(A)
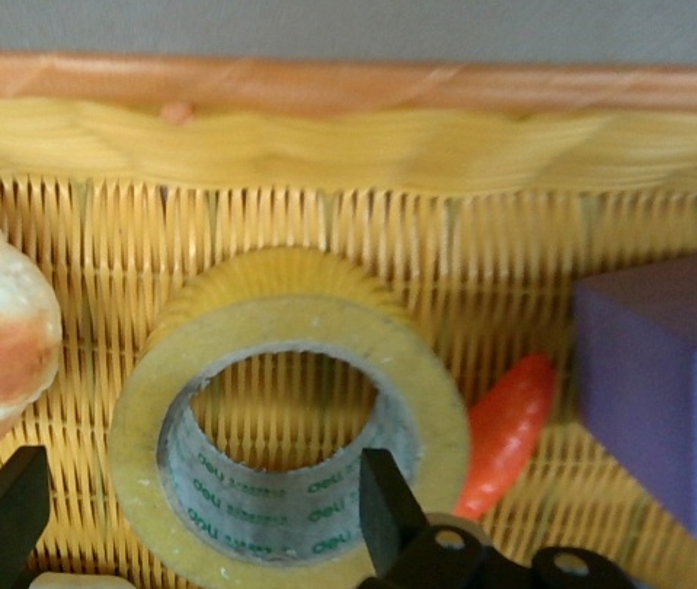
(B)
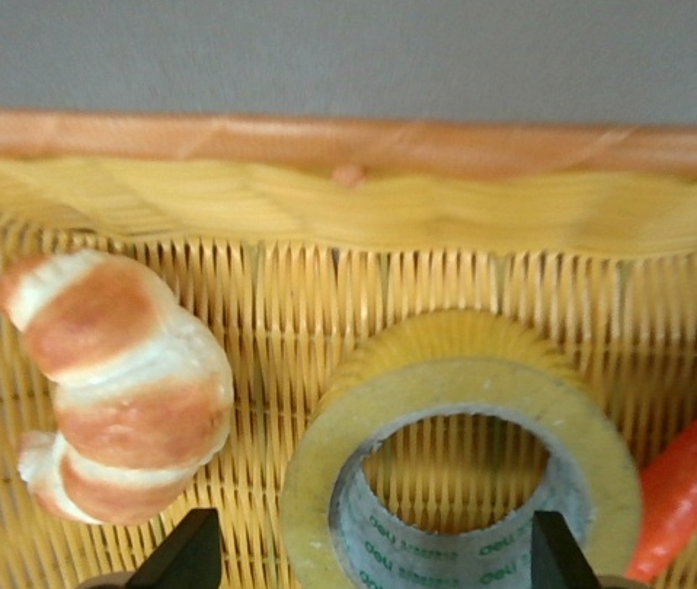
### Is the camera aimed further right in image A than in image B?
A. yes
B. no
A

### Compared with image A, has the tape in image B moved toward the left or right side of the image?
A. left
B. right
B

